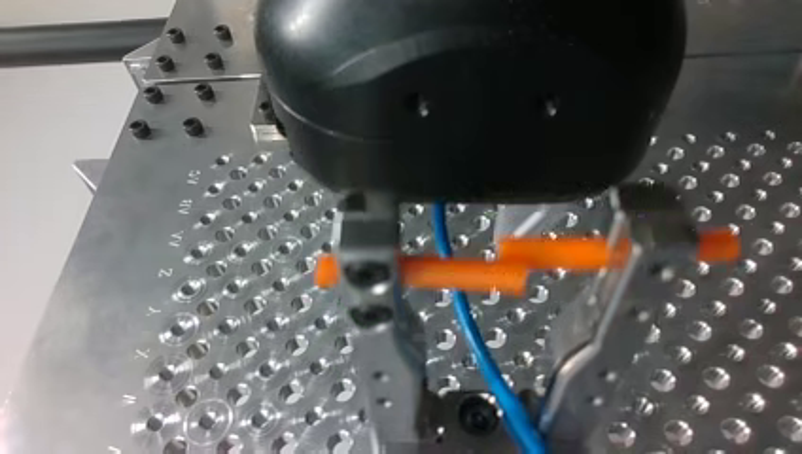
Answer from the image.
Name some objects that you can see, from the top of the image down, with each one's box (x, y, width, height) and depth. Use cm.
black screw: [214, 25, 19, 17]; 36.8 cm
black screw: [165, 28, 20, 16]; 37.0 cm
black screw: [204, 53, 19, 17]; 34.7 cm
black screw: [195, 83, 21, 17]; 33.0 cm
black screw: [142, 87, 23, 17]; 33.1 cm
black screw: [259, 98, 17, 27]; 31.4 cm
black screw: [183, 117, 21, 19]; 31.1 cm
black screw: [129, 119, 22, 21]; 31.2 cm
black screw: [458, 395, 41, 42]; 8.6 cm

